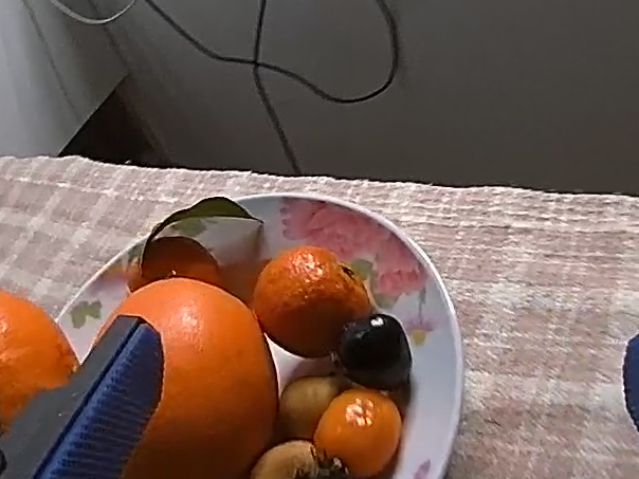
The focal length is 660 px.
Query: To pick up the dark round fruit near (x=375, y=355), how wide is it across? Answer in a sentence.
Result: Measured across, the dark round fruit near (x=375, y=355) comes to 23 mm.
